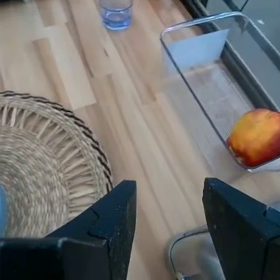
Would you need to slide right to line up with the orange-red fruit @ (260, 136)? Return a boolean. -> True
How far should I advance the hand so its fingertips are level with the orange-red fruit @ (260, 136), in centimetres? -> 22.0 centimetres
